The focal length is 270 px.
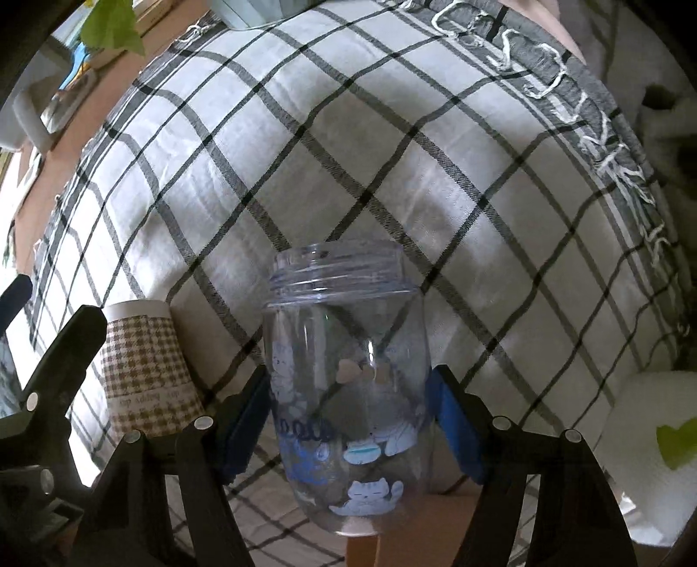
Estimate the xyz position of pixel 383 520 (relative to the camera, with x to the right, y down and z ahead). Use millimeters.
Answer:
(12, 82, 74)

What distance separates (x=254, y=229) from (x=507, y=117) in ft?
0.63

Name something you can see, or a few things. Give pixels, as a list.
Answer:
- clear cat-printed plastic cup (344, 392)

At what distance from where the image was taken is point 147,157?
0.467 feet

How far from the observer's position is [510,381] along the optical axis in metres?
0.14

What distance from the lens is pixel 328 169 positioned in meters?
0.14

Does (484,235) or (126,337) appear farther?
(484,235)

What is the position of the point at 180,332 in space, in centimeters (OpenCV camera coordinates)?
(-11.0, 2.1, 14.6)

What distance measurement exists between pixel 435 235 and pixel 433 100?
0.10 meters

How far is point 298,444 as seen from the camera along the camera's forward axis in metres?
0.08

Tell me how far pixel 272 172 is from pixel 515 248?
0.509 ft

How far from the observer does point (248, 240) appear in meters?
0.14

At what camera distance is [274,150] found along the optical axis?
0.14m

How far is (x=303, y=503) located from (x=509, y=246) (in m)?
0.17

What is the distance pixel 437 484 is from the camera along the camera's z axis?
148 mm

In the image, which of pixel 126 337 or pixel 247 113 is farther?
pixel 247 113

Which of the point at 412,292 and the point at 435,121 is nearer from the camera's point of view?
the point at 412,292

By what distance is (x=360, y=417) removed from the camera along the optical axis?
7.5cm
